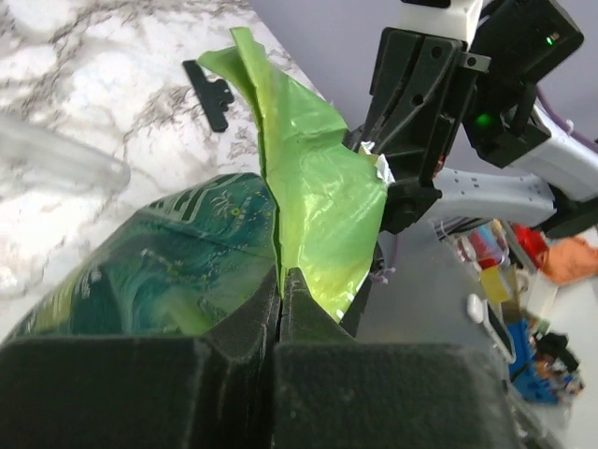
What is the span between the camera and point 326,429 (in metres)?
0.029

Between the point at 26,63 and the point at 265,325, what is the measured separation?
14.32 inches

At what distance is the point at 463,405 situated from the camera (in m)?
0.030

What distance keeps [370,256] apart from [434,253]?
0.652 meters

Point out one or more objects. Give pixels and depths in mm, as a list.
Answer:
- black clip (209, 92): 463 mm

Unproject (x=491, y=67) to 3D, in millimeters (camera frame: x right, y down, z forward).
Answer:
(156, -133, 299)

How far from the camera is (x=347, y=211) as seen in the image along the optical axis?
0.580 ft

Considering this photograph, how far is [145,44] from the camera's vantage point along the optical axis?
0.425 metres

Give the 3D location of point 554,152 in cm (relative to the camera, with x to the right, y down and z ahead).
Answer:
(27.5, -8.4, 39.4)

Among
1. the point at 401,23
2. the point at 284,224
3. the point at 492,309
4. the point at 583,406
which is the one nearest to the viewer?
the point at 284,224

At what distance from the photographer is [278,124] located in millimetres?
157

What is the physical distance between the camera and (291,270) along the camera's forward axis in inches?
5.47

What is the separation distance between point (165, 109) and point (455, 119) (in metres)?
0.303

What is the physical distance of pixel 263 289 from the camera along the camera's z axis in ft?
0.381

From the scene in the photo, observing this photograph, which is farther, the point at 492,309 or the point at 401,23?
the point at 492,309

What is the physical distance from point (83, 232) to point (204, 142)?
0.183 m

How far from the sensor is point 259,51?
0.152 meters

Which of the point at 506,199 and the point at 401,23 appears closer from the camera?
the point at 401,23
